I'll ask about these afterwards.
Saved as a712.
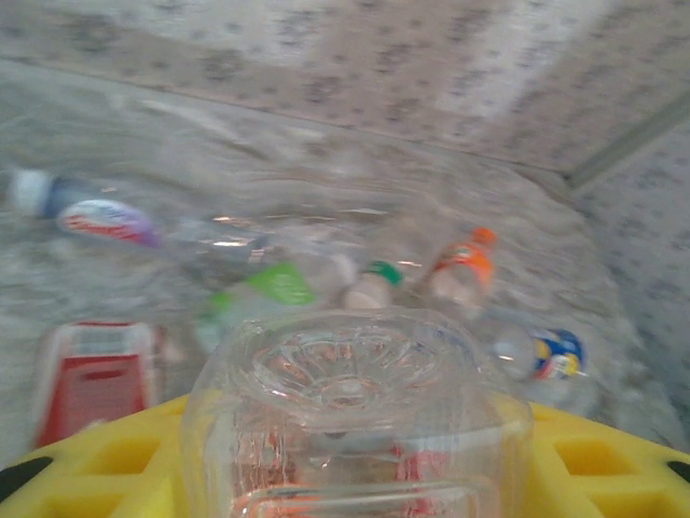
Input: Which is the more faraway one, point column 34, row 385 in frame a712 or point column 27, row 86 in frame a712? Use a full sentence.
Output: Between point column 34, row 385 in frame a712 and point column 27, row 86 in frame a712, the one lying at greater depth is point column 27, row 86 in frame a712.
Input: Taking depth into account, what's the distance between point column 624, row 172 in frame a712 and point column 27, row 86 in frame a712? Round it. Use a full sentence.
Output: Point column 27, row 86 in frame a712 lies at a distance from point column 624, row 172 in frame a712 of about 84 cm.
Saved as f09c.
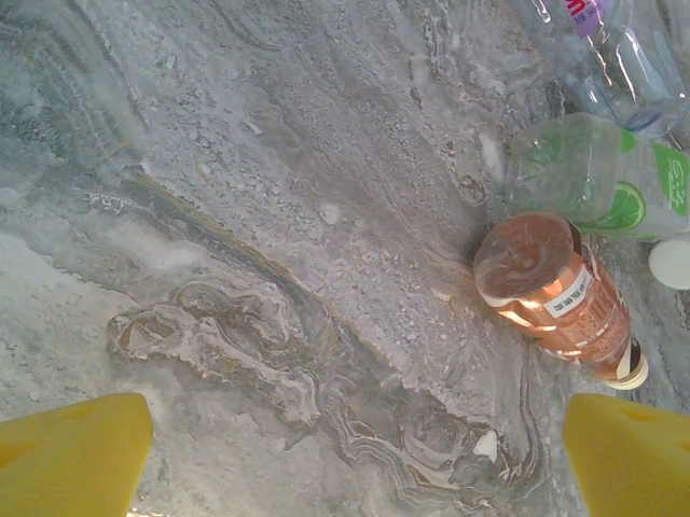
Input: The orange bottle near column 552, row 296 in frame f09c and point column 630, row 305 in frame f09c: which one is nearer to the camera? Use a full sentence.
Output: Of the orange bottle near column 552, row 296 in frame f09c and point column 630, row 305 in frame f09c, the shallower in depth is the orange bottle near column 552, row 296 in frame f09c.
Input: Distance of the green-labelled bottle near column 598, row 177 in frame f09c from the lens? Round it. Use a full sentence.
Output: The range from the camera to the green-labelled bottle near column 598, row 177 in frame f09c is 22 cm.
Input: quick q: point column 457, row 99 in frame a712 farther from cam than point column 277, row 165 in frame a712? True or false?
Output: true
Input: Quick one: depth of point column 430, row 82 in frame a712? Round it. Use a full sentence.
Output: In camera coordinates, point column 430, row 82 in frame a712 has a depth of 52 cm.
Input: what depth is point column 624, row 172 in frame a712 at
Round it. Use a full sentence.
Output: The z-distance from the camera to point column 624, row 172 in frame a712 is 73 cm.
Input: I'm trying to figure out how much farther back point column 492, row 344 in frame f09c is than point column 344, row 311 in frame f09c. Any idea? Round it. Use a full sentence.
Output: The distance from the camera to point column 492, row 344 in frame f09c exceeds that to point column 344, row 311 in frame f09c by 5 cm.
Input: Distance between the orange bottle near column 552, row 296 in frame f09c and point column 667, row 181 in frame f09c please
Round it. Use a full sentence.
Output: The direct distance between the orange bottle near column 552, row 296 in frame f09c and point column 667, row 181 in frame f09c works out to 12 cm.
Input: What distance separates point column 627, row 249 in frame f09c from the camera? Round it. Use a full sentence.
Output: The estimated depth of point column 627, row 249 in frame f09c from the camera is 32 cm.
